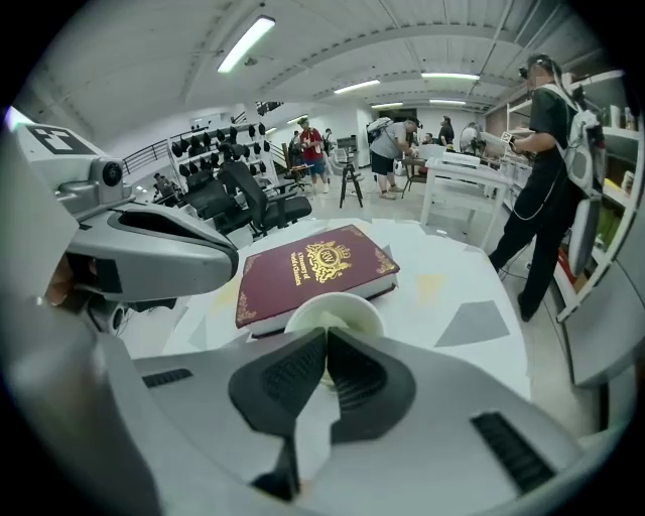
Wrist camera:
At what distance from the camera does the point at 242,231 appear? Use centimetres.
125.0 centimetres
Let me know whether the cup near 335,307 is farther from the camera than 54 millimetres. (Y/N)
Y
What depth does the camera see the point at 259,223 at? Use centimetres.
133.8 centimetres
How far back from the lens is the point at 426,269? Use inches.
9.2 inches
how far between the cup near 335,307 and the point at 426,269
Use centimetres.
19.5 centimetres
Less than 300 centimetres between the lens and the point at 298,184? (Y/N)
N
